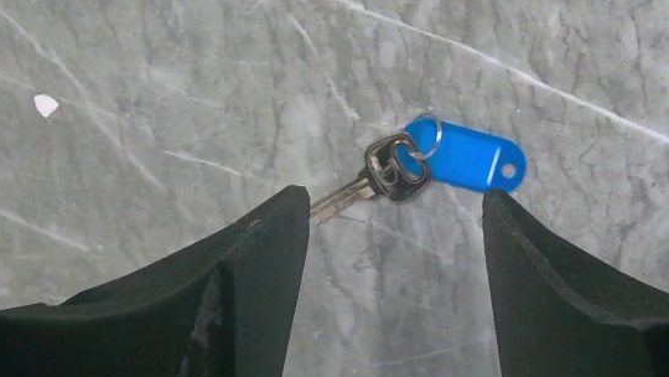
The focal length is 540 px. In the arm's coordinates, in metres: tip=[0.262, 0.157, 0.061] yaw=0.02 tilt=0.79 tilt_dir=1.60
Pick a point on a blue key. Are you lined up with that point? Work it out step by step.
Blue key: pixel (477, 161)
Where the gripper would land if lowered vertically: (400, 171)
Offset right in the picture: about 0.028 m
Offset up in the picture: about 0.004 m
Picture right, in the arm's axes = (cos(yaw), sin(yaw)) = (cos(0.02), sin(0.02)) = (1.000, 0.020)
Picture up, in the arm's axes = (-sin(yaw), cos(yaw)) = (-0.020, 1.000)
Move = offset right * picture right + offset up * picture up = 0.028 * (1.000, 0.020) + 0.004 * (-0.020, 1.000) = (0.028, 0.005) m
Target = tip + move = (0.262, 0.157) + (0.028, 0.005) = (0.290, 0.162) m
Length of the move = sqrt(0.028^2 + 0.005^2) = 0.028 m
Lined up (within 0.02 m)? 0.028 >= 0.02, so no
